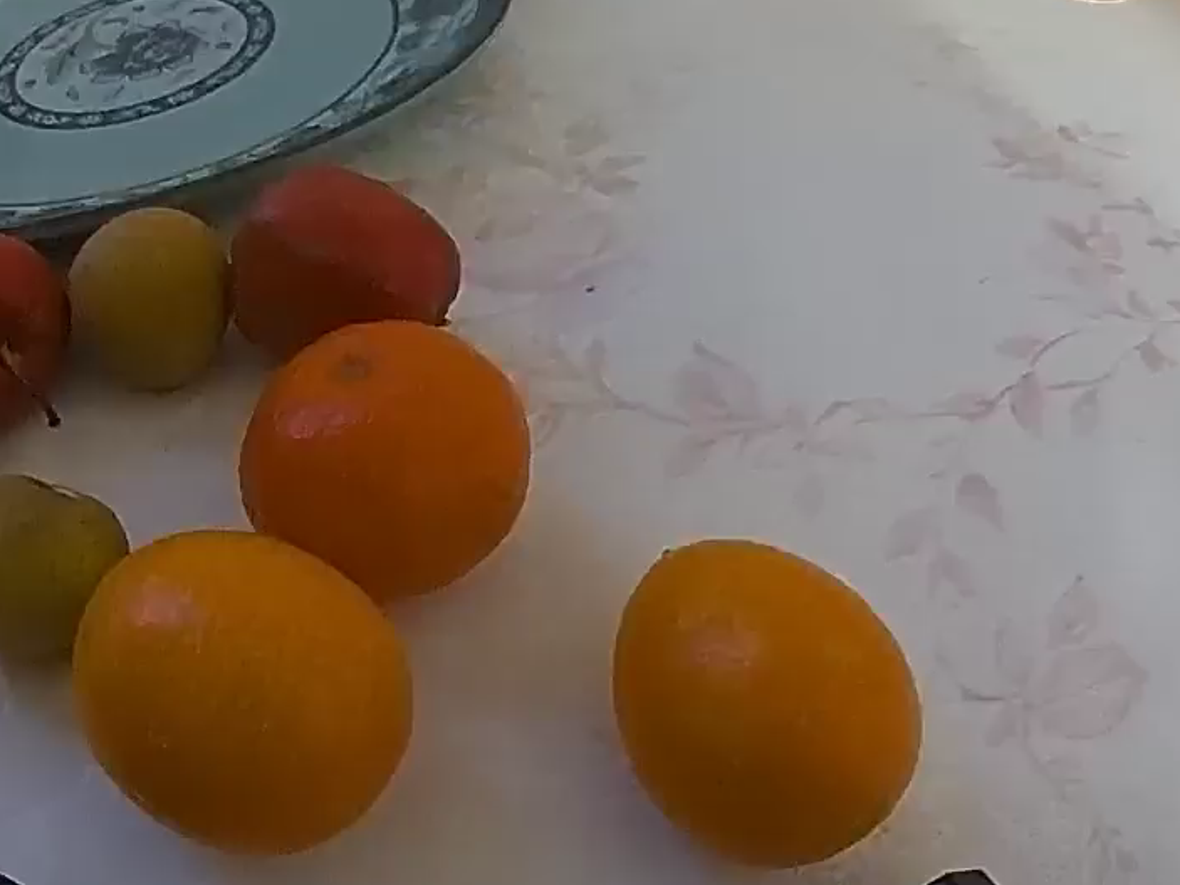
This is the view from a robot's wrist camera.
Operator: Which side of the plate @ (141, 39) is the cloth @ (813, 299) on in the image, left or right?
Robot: right
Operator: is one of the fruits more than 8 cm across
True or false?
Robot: false
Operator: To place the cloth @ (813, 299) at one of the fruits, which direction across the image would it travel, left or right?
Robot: left
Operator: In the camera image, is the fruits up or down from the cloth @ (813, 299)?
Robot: down
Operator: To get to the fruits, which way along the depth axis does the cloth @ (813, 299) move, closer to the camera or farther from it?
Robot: closer
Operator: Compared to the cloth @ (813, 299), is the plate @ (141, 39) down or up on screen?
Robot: up
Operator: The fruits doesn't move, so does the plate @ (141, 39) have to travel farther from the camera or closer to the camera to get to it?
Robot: closer
